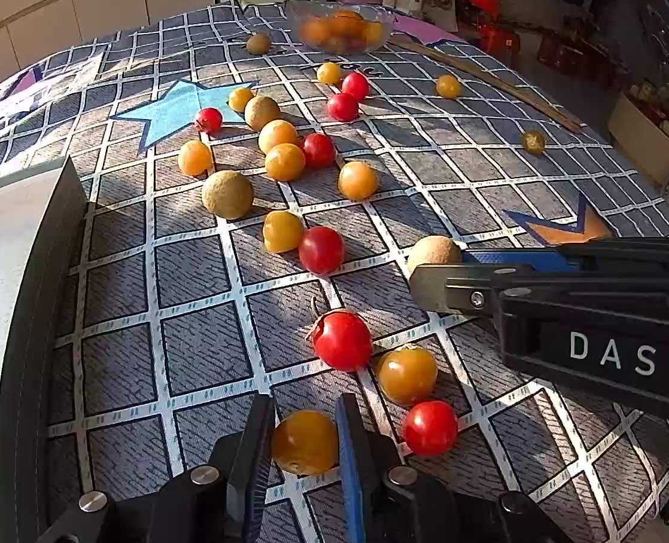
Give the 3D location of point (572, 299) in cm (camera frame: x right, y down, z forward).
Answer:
(4.9, 0.4, 6.5)

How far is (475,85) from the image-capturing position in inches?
13.91

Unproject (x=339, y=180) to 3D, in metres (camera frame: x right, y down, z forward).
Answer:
(0.003, -0.050, 0.199)

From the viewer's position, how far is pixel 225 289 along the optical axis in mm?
160

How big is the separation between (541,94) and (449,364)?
41.4 centimetres

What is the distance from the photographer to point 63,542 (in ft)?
0.134

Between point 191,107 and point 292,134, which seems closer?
point 292,134

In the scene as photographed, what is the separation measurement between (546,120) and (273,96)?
0.283 m

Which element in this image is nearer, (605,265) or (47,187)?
(605,265)

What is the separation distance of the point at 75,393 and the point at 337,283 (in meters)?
0.127

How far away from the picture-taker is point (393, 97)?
30.1 centimetres

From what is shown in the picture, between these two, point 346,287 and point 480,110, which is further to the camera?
point 480,110

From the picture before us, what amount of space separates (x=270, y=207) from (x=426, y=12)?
2015 mm

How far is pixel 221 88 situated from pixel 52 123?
6.91 inches

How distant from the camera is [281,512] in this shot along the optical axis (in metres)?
0.106

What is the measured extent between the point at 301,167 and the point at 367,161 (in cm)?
4.7

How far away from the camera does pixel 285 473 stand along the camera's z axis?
0.115 m

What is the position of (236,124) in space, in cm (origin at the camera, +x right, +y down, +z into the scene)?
(-7.0, -10.9, 25.0)

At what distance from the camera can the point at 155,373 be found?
0.131 meters

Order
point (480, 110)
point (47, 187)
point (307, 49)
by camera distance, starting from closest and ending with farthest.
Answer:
point (47, 187), point (480, 110), point (307, 49)

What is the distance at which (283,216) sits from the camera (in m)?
0.169

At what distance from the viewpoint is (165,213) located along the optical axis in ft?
0.617

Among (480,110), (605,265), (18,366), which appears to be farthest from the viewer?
(480,110)
